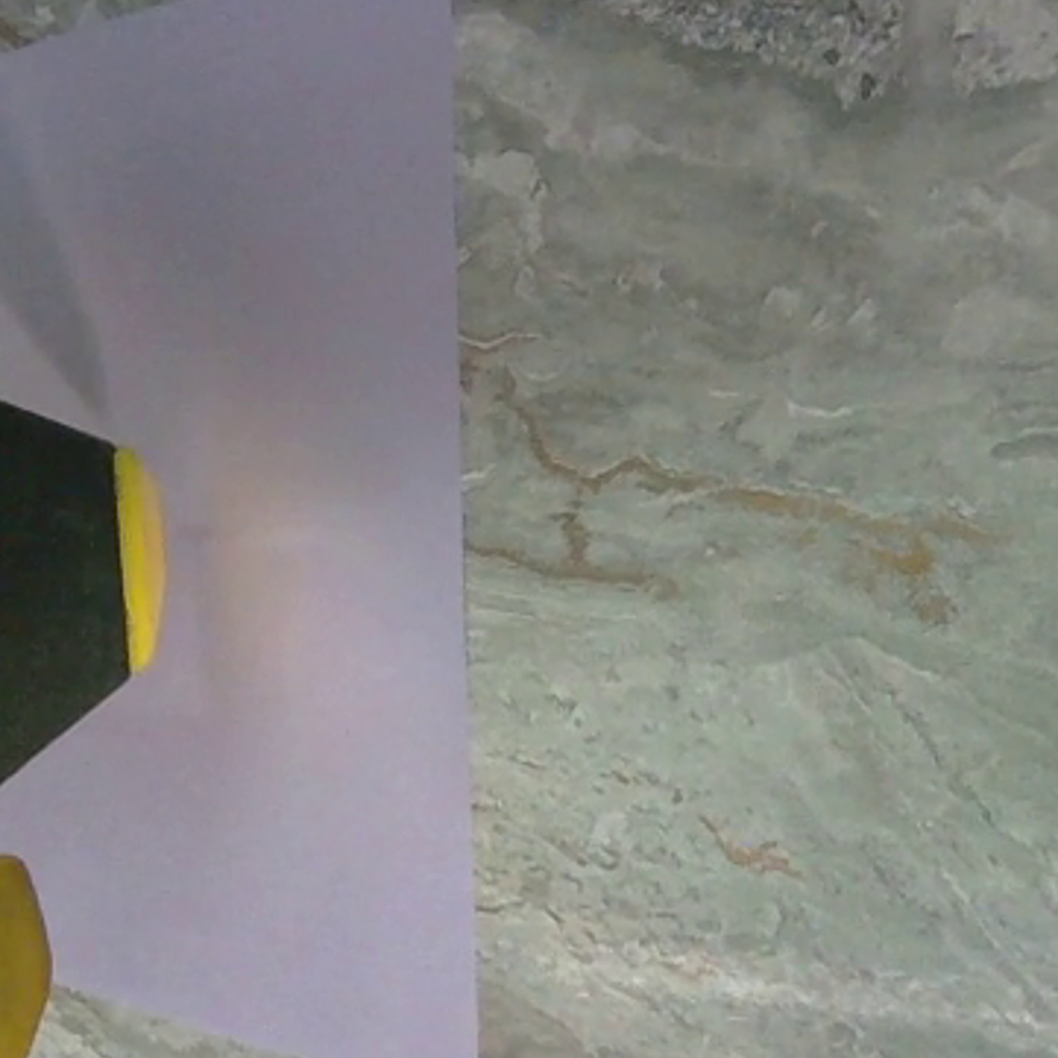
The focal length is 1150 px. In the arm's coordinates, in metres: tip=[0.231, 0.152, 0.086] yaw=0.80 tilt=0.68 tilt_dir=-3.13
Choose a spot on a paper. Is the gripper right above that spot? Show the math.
Paper: at (162, 230)
Where the gripper would land: (868, 738)
Offset right in the picture ≈ -0.133 m
Offset up in the picture ≈ 0.087 m
Picture right, in the arm's axes = (cos(yaw), sin(yaw)) = (cos(0.80), sin(0.80)) = (0.697, 0.717)
Picture up, in the arm's axes = (-sin(yaw), cos(yaw)) = (-0.717, 0.697)
Move = offset right · picture right + offset up · picture up = -0.133 · (0.697, 0.717) + 0.087 · (-0.717, 0.697) = (-0.155, -0.035) m
New position = tip + move = (0.231, 0.152) + (-0.155, -0.035) = (0.076, 0.117) m
Length of the move = √((-0.155)² + (-0.035)²) = 0.159 m
Lined up (within 0.02 m)? 0.159 ≥ 0.02, so no
